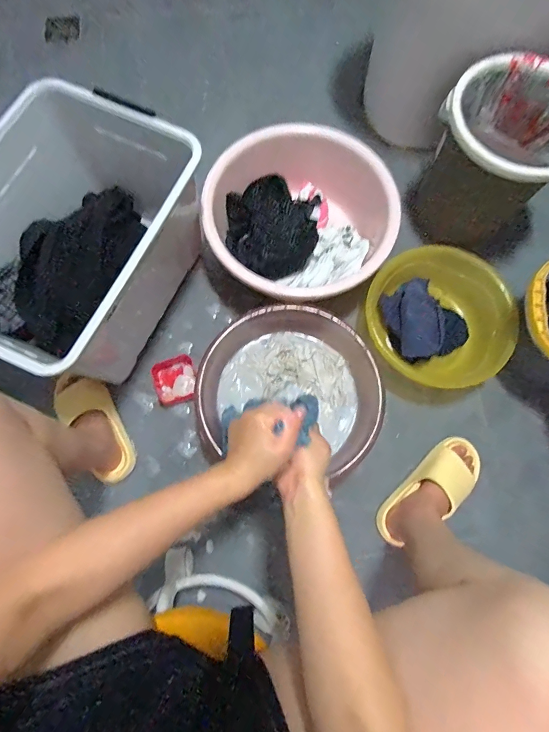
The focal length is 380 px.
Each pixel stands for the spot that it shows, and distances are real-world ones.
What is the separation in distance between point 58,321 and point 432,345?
75.8 centimetres

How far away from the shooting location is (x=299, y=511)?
40.9 centimetres

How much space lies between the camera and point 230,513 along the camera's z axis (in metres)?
0.747

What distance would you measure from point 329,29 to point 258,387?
1076 millimetres

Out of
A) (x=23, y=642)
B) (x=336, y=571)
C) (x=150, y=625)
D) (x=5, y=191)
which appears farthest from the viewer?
(x=5, y=191)

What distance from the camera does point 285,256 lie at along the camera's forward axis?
2.623 feet

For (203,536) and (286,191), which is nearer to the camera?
(203,536)

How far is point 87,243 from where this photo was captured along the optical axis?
72.0 centimetres

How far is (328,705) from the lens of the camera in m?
0.307

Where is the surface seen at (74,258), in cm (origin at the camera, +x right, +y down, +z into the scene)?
(-37.9, -20.5, 71.8)

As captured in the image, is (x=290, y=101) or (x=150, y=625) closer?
(x=150, y=625)

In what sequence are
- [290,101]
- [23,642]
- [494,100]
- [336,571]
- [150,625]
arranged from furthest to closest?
[290,101], [494,100], [150,625], [336,571], [23,642]

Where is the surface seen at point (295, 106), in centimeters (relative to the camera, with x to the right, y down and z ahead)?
(7.0, -84.2, 122.7)

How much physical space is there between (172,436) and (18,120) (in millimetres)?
622

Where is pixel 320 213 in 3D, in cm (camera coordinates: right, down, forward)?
(10.2, -33.9, 84.1)

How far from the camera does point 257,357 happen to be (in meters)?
0.771

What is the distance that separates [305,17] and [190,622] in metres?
1.461

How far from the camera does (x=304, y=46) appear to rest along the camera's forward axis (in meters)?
1.122

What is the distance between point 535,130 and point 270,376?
718 millimetres

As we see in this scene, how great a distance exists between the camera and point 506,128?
767 millimetres

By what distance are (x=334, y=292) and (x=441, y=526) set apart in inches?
18.07

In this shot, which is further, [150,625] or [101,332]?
[101,332]

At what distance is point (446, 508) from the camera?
2.302 ft
